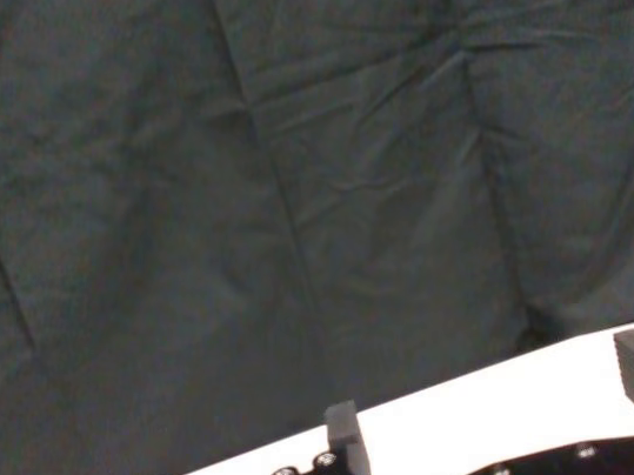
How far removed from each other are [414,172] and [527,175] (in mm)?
95

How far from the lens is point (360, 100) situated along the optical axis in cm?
52.2

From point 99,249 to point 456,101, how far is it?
0.289m

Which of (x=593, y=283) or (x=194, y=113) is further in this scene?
(x=593, y=283)

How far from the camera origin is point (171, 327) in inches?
20.88

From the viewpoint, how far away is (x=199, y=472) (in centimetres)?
56.2

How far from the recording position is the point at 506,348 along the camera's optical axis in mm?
601

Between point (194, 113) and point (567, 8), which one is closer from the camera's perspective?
point (194, 113)

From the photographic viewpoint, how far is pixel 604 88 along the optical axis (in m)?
0.545

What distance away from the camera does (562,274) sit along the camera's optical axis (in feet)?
1.922

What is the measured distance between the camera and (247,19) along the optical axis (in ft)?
1.611

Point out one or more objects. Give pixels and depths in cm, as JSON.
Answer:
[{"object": "dark curtain", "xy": [293, 175], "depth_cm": 51.9}]

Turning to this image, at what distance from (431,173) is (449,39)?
0.100m

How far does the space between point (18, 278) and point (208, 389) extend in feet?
0.527

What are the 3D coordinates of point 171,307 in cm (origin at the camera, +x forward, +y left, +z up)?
(52.7, 10.9, -5.2)

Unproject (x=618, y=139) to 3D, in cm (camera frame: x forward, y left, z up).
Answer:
(55.3, -23.4, 7.6)

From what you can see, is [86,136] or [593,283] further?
[593,283]

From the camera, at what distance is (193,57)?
490mm
